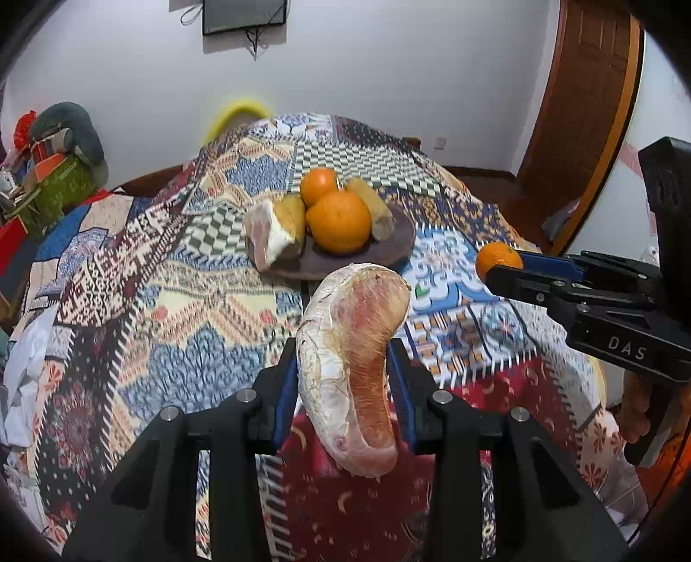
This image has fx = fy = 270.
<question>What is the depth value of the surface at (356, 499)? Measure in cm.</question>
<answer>~12.3 centimetres</answer>
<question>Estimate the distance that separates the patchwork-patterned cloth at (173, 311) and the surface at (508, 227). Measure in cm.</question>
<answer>~47.8 centimetres</answer>
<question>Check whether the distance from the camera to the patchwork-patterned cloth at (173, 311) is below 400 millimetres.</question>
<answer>yes</answer>
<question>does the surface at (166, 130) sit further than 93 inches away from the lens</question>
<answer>no</answer>
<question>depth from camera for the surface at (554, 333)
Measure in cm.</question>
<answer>~24.2 centimetres</answer>
